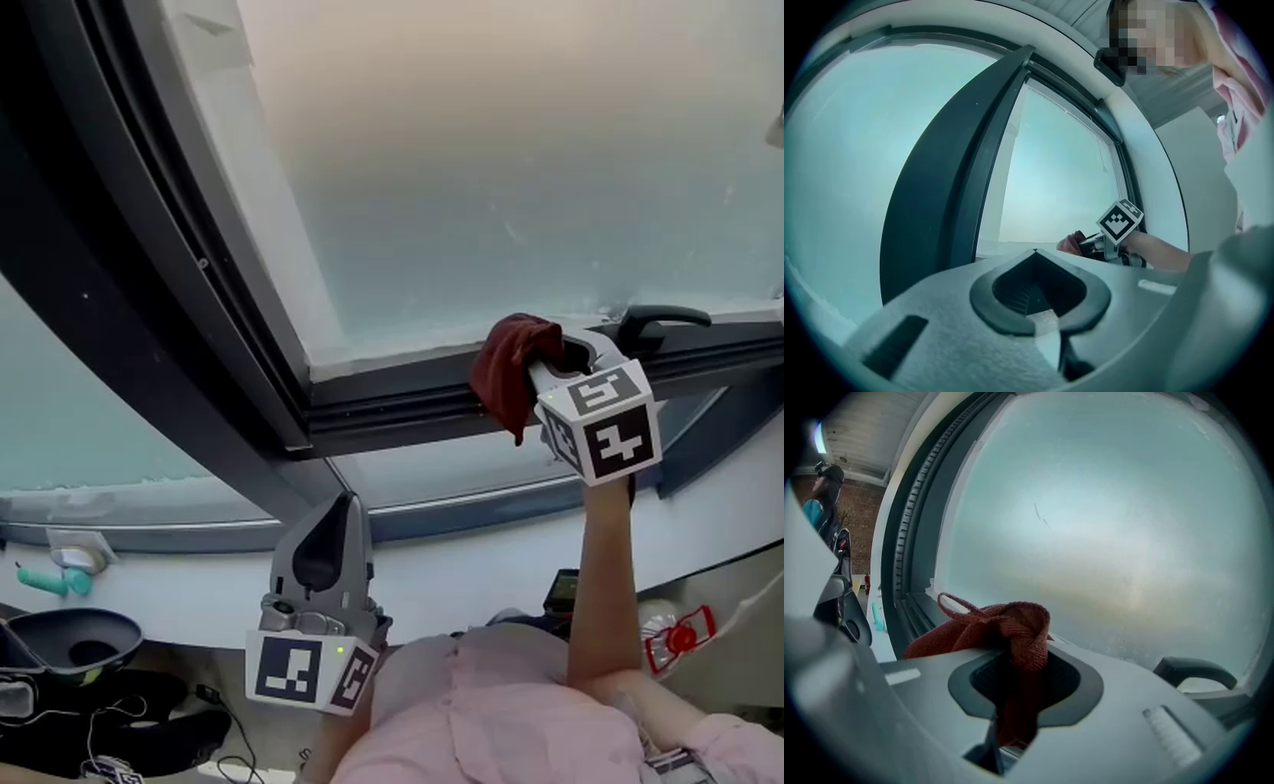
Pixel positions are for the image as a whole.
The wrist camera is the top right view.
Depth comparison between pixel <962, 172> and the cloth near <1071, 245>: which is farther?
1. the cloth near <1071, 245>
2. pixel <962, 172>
1

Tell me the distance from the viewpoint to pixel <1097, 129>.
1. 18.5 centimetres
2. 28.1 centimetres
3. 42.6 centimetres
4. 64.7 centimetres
4

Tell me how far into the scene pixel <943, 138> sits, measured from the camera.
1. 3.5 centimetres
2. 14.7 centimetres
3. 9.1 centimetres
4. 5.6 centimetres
2

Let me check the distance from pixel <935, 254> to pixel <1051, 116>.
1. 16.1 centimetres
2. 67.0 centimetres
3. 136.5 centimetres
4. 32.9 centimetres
2

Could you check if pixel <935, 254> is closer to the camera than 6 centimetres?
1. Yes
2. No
2

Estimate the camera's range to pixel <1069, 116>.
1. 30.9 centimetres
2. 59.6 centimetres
2

